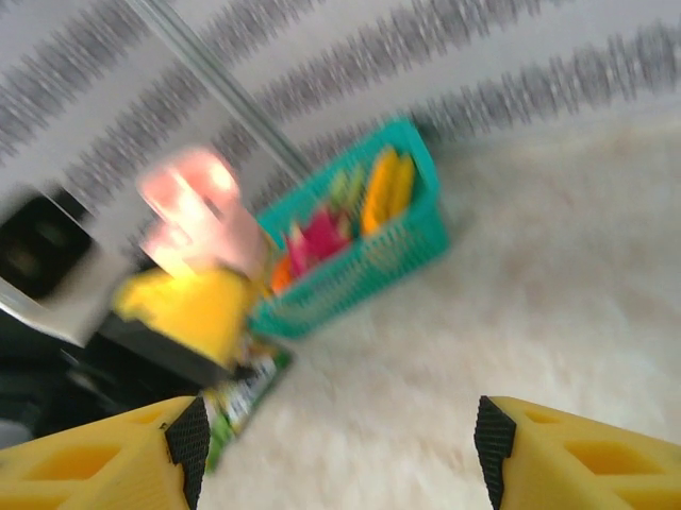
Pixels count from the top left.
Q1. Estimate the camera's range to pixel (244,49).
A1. roughly 0.715 meters

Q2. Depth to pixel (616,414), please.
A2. roughly 0.316 meters

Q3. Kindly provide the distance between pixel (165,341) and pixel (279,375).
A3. roughly 0.453 meters

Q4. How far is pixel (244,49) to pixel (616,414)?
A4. roughly 0.729 meters

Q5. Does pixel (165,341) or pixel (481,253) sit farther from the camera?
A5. pixel (481,253)

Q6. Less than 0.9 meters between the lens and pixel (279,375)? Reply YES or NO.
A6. YES

